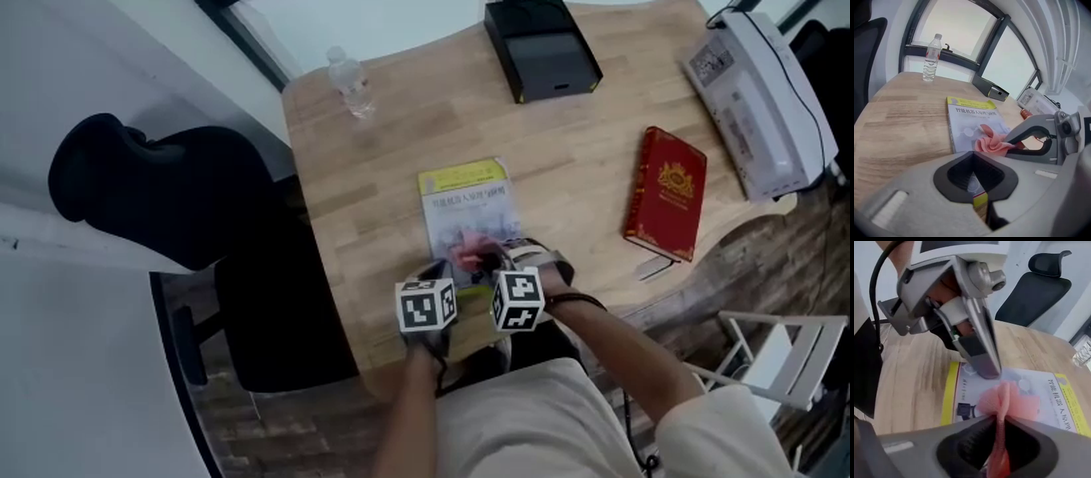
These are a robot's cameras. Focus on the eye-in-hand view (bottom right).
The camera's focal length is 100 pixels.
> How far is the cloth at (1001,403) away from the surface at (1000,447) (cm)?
roughly 4.9 cm
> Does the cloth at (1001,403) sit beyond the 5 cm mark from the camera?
yes
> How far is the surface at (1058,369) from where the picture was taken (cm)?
roughly 19.8 cm
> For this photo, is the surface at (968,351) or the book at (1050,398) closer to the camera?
the surface at (968,351)
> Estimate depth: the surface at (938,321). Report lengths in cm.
roughly 12.6 cm
